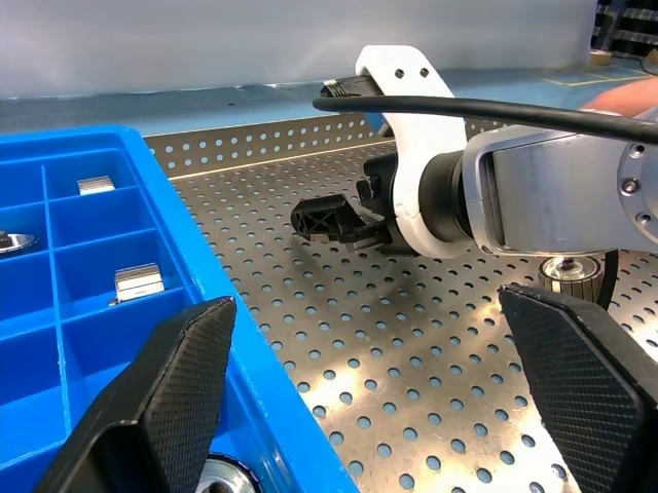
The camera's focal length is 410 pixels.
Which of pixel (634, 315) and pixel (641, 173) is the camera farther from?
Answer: That would be pixel (634, 315).
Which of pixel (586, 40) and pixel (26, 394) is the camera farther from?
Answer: That would be pixel (586, 40).
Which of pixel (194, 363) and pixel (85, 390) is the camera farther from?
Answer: That would be pixel (85, 390).
